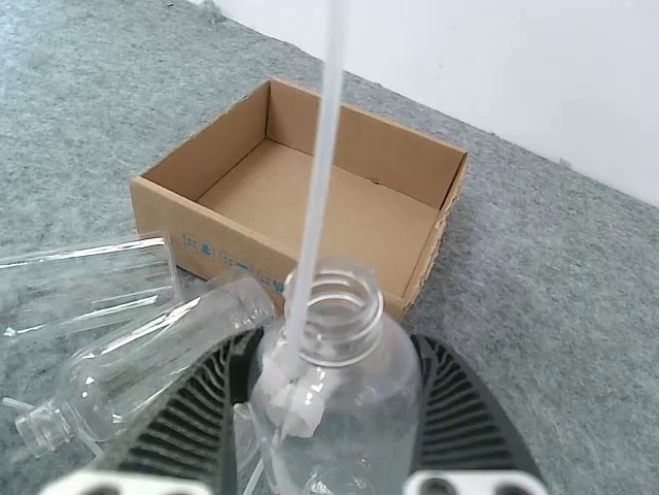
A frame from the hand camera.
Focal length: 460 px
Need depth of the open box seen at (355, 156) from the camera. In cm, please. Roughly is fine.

36

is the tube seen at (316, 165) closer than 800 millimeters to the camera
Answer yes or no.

yes

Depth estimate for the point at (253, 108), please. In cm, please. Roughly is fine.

34

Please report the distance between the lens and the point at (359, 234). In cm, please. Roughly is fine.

32

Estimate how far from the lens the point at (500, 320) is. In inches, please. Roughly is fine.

12

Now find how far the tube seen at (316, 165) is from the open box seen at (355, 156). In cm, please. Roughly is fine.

3

